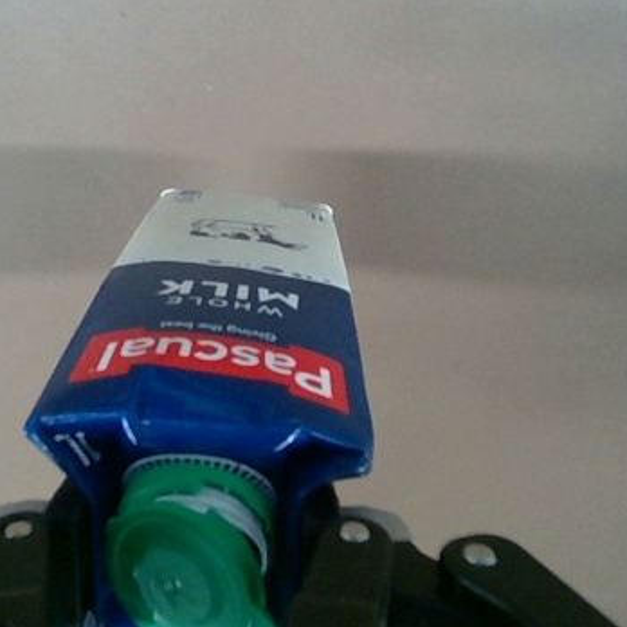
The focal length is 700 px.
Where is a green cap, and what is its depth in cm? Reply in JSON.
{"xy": [190, 532], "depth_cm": 11.6}
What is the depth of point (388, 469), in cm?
53.3
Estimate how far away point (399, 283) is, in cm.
47.6
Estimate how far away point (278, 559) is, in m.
0.130
